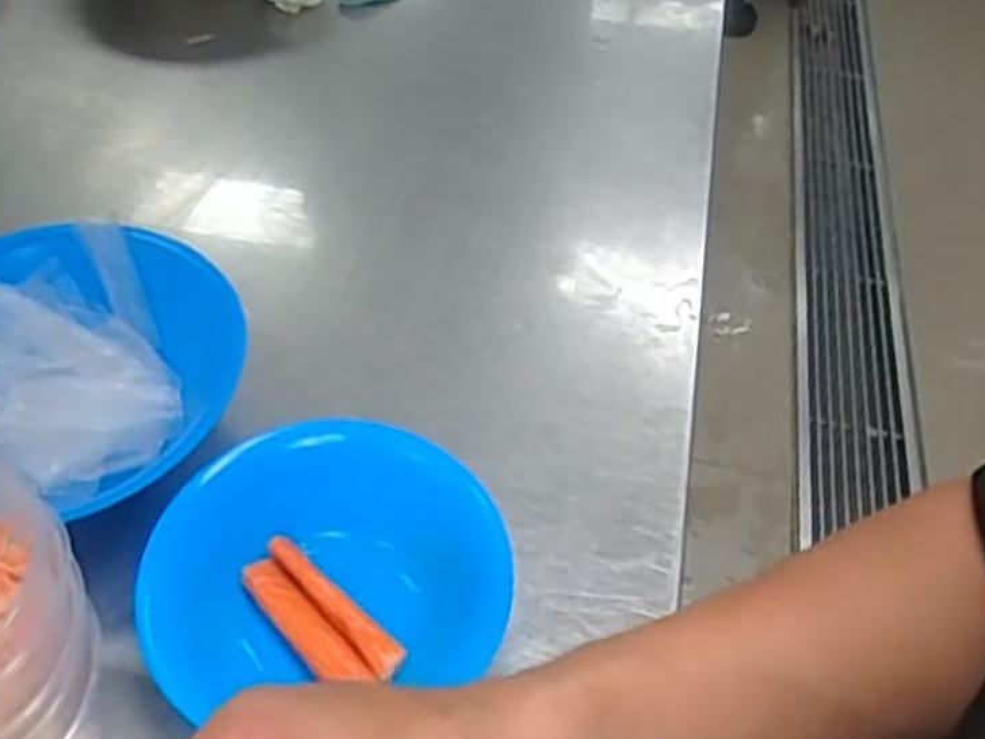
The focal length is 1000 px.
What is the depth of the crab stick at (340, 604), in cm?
50.5
